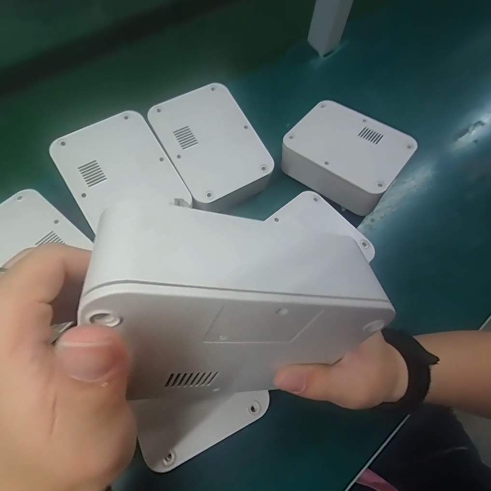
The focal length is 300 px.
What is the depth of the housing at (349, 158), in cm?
35.4
